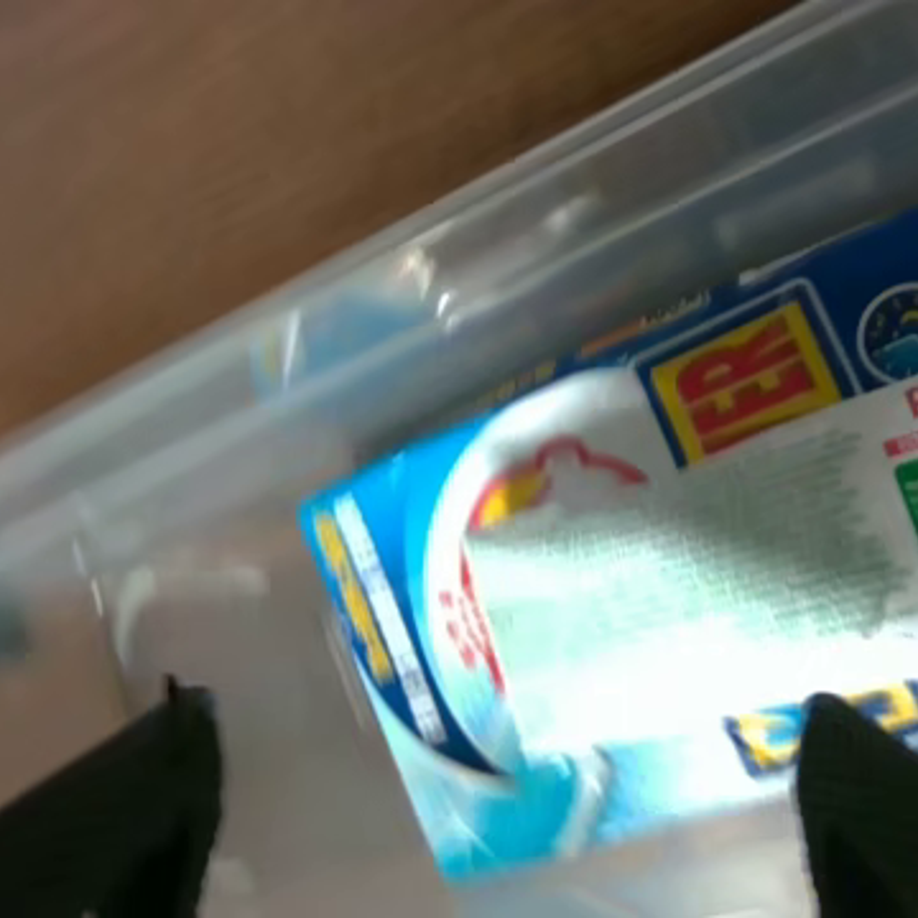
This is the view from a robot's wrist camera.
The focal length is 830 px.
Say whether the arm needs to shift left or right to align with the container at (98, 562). left
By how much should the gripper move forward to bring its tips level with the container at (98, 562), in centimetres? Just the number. 17.4
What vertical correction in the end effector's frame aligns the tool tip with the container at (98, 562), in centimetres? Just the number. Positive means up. -8.3
